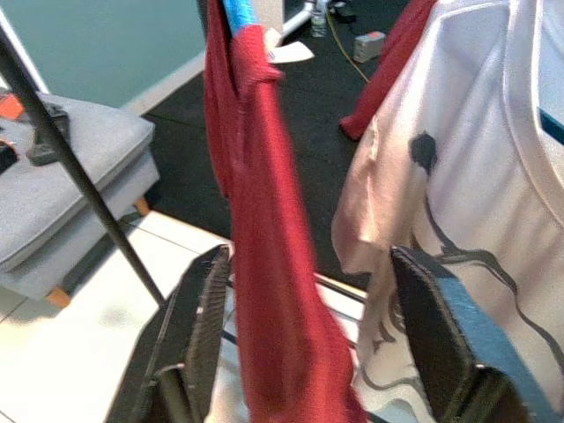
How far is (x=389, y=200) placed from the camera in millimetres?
363

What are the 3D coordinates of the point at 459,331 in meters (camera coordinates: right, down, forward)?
(0.037, 0.026, 0.073)

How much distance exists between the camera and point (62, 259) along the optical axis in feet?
2.645

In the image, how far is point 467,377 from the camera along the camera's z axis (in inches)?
2.71

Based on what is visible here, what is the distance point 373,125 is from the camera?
14.72 inches

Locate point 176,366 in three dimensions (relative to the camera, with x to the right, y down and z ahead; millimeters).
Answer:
(-21, 31, 67)

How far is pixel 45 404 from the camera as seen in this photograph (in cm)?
74.4

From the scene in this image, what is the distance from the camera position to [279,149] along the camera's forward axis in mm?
129

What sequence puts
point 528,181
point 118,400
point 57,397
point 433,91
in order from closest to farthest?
1. point 118,400
2. point 528,181
3. point 433,91
4. point 57,397

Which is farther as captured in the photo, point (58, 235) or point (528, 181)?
point (58, 235)

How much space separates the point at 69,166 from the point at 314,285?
40.4 cm

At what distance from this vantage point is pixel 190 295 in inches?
3.31

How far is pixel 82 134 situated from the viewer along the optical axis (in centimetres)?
87.1

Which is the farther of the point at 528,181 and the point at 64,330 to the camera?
the point at 64,330

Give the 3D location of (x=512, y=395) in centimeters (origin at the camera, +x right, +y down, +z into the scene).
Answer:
(4.1, 3.4, 6.4)

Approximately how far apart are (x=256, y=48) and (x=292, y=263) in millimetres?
96

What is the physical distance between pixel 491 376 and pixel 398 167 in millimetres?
295

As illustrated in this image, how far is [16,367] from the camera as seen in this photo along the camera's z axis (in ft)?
2.592

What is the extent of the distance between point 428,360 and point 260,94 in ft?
0.354

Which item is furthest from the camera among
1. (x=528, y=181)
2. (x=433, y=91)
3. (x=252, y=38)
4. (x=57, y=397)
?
(x=57, y=397)

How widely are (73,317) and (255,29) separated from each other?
0.934 m

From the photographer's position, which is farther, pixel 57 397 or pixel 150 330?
pixel 57 397

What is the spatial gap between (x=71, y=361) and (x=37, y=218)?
13.29 inches
